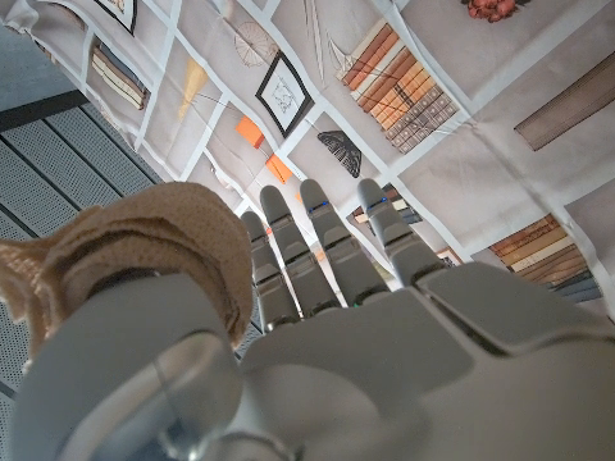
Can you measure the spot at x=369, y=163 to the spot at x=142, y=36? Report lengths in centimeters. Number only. 55.0
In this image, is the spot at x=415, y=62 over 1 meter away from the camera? No.
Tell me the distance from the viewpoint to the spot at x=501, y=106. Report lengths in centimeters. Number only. 47.2
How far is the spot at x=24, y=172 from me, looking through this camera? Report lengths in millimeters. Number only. 1129
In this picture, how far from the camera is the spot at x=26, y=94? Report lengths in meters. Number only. 1.190
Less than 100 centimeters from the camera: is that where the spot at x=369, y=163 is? Yes.
